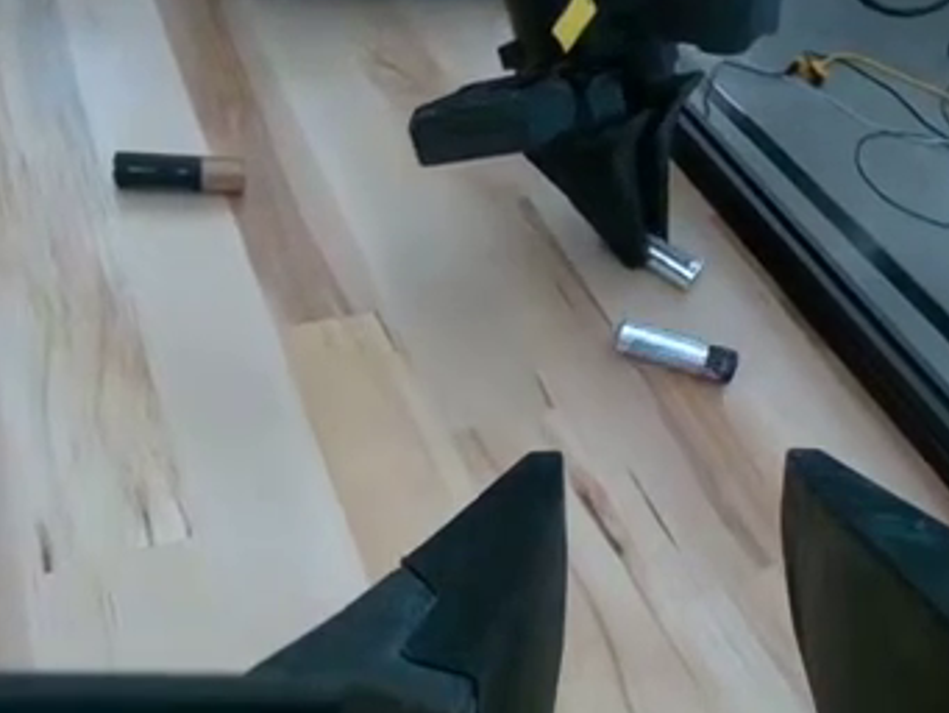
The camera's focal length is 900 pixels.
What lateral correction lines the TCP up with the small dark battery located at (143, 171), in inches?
left: 7.3
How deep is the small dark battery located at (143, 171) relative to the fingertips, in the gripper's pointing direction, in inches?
10.2
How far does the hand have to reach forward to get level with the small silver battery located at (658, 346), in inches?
9.5
